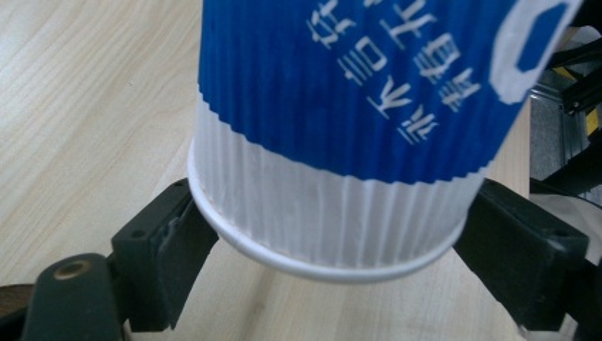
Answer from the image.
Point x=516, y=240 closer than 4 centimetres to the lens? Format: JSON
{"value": false}
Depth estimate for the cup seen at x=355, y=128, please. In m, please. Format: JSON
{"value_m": 0.048}
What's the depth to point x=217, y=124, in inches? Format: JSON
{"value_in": 2.3}
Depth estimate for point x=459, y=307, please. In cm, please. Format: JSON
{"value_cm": 17.6}
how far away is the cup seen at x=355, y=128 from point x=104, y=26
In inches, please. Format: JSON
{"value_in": 9.5}
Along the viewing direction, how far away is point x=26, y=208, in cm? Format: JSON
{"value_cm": 16.3}
